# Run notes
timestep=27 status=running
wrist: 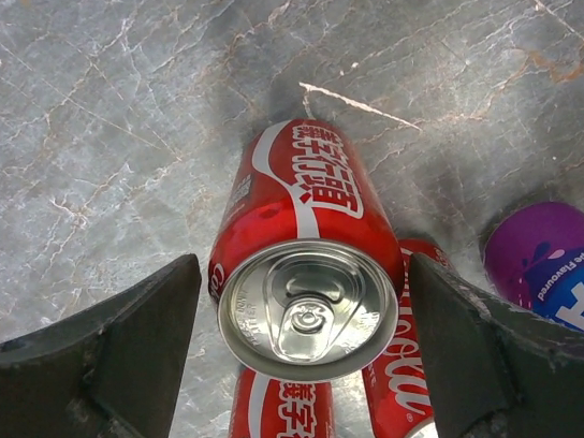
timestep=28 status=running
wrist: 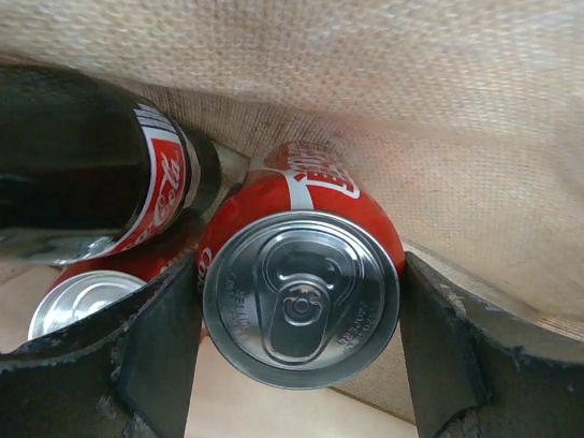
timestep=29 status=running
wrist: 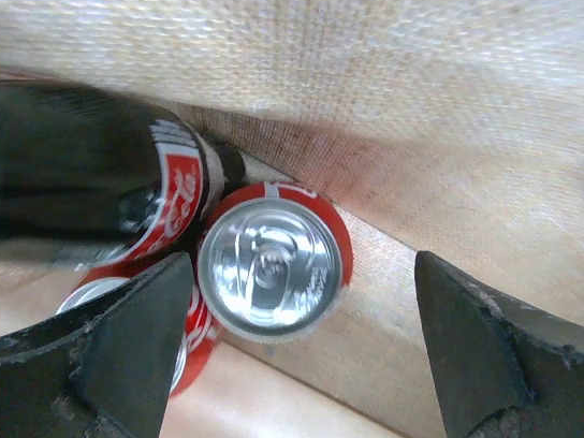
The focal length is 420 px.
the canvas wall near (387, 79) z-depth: 9.9 centimetres
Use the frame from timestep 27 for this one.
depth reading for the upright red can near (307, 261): 11.7 centimetres
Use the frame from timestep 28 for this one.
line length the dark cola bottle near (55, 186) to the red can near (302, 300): 6.7 centimetres
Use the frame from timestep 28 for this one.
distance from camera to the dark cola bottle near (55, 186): 9.8 centimetres
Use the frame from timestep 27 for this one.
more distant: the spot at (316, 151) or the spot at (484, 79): the spot at (484, 79)
